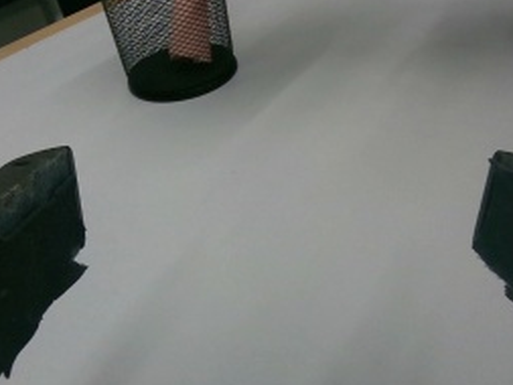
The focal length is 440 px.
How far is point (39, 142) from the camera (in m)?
0.29
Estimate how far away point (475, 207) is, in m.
0.19
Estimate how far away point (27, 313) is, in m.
0.08
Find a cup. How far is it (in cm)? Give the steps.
Pixel: (169, 21)
Endpoints: (109, 24), (226, 13)
Apparent size = √((226 − 109)² + (24 − 13)²) = 118 px
Physical size ≈ 7.8 cm
Distance = focal length × physical size / apparent size = 440 × 7.8 / 118 = 29.1 cm
